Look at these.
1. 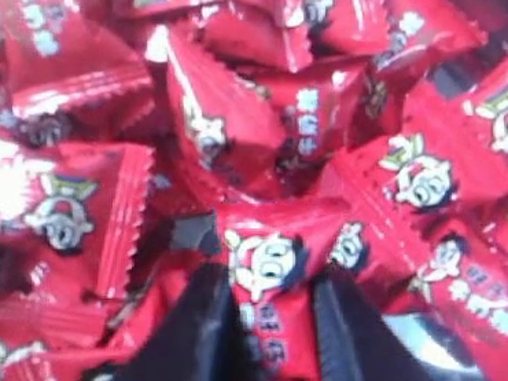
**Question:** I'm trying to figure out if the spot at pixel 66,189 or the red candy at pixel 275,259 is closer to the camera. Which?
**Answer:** Going with the red candy at pixel 275,259.

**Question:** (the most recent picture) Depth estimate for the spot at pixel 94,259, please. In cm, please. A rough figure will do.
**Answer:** I'd estimate 14cm.

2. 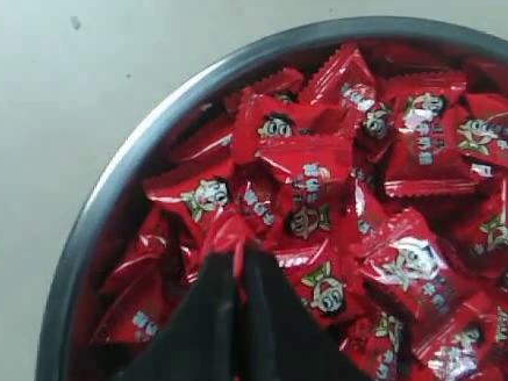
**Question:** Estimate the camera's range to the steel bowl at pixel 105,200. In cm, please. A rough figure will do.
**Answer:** About 18cm.

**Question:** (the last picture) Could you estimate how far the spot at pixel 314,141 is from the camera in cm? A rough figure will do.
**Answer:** Looks like 19cm.

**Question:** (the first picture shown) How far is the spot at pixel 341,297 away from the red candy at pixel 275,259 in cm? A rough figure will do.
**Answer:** The distance is about 1cm.

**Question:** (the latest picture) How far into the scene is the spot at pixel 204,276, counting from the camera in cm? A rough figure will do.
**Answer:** Somewhere near 10cm.

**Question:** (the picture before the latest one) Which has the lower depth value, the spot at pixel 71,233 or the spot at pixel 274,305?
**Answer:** It looks like the spot at pixel 274,305 is nearer.

